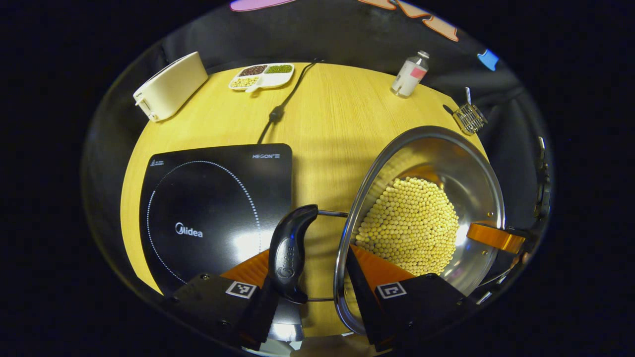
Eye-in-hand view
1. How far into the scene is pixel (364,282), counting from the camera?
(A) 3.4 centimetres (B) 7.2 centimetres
(B)
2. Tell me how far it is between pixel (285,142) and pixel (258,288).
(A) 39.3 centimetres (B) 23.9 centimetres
(B)
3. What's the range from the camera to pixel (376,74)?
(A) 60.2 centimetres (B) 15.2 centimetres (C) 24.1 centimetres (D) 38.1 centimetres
(D)
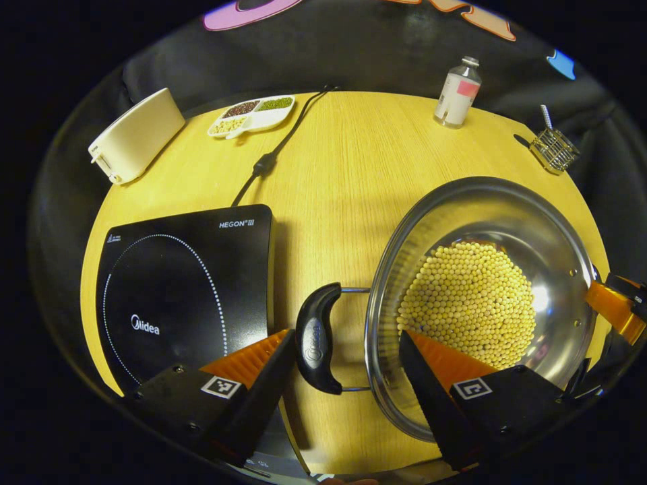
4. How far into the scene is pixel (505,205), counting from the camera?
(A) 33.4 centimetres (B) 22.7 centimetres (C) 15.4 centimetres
(C)
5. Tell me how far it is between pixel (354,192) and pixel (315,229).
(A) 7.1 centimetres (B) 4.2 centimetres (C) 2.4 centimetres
(A)
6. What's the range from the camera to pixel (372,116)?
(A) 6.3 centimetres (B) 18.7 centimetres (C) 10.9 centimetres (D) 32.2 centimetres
(D)
